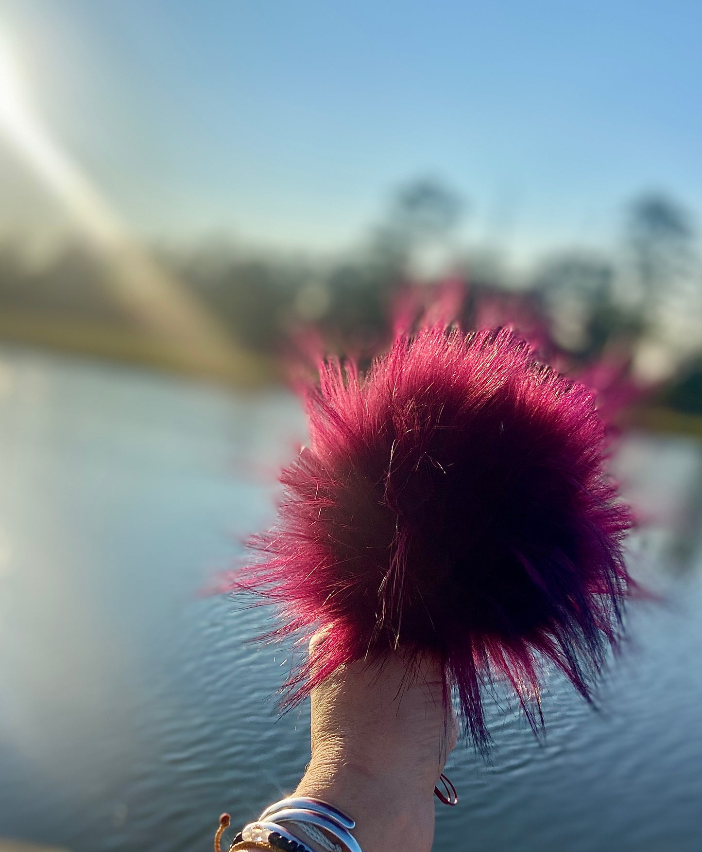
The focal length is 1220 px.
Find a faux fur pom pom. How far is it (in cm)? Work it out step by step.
Position in the image: (450, 521)
Edges: (328, 360), (586, 698)
Apparent size = sqrt((586 - 328)^2 + (698 - 360)^2) = 425 px
True size: about 15.5 cm
Depth = focal length * true size / apparent size = 1220 * 15.5 / 425 = 44.5 cm
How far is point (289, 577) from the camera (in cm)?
47.6
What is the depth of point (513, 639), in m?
0.441
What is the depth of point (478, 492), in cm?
43.1
